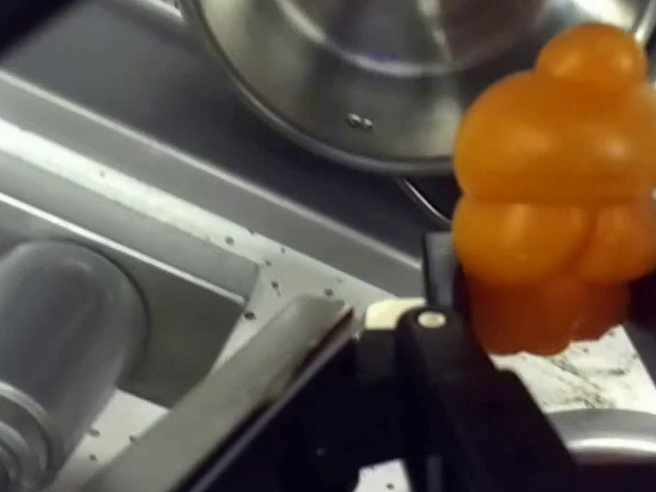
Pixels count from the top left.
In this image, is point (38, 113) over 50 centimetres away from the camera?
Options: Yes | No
No
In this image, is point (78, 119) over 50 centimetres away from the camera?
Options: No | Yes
No
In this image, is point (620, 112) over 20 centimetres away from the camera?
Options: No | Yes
No
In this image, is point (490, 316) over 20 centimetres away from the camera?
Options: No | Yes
No
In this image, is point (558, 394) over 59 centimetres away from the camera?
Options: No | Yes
No
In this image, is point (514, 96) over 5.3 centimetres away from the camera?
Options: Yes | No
Yes
